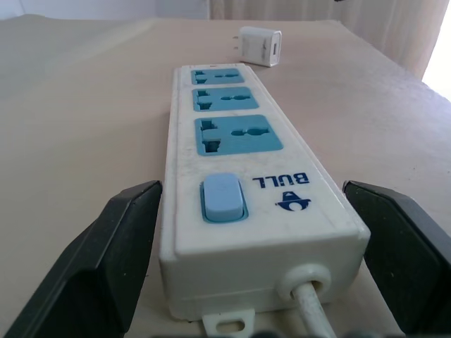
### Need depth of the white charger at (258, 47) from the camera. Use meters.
0.31 meters.

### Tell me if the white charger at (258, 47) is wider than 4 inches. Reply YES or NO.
NO.

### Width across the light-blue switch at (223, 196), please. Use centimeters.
1 centimeter.

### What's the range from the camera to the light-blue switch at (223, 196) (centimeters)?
8 centimeters.

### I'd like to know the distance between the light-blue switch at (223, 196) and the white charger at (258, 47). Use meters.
0.27 meters.

